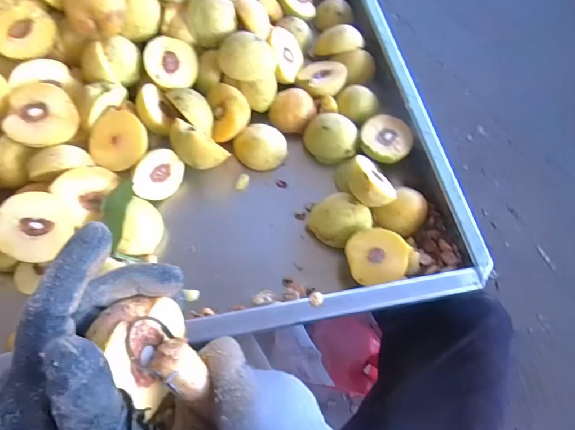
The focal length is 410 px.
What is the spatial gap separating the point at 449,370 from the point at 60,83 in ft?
1.74

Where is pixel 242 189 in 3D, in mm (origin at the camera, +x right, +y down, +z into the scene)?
(-56, -31, 507)

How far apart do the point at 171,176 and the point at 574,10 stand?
1.40 meters

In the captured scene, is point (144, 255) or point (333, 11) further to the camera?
point (333, 11)

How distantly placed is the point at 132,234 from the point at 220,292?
0.366 feet

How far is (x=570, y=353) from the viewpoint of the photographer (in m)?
0.81

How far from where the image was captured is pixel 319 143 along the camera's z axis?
52.2 centimetres

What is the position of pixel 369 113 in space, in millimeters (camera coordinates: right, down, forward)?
(112, -138, 552)

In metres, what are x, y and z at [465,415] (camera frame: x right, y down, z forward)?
(0.175, 0.198, 0.400)

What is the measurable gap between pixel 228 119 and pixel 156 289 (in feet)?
1.03

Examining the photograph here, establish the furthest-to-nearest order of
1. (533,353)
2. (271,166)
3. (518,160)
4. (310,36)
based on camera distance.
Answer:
1. (518,160)
2. (533,353)
3. (310,36)
4. (271,166)

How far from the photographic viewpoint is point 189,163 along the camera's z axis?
1.574 feet

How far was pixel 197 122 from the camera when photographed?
1.585 ft

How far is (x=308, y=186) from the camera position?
1.689 ft

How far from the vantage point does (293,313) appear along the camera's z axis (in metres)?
0.39

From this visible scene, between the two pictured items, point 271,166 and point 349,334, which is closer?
point 271,166

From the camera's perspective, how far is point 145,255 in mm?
448

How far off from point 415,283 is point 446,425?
141 millimetres

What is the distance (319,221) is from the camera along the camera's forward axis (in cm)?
46.8

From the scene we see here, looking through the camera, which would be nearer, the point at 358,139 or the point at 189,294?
the point at 189,294

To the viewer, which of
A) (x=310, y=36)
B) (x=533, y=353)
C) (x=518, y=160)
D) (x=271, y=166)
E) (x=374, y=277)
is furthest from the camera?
(x=518, y=160)

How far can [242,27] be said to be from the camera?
1.743 ft

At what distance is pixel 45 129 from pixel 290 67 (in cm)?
31.6
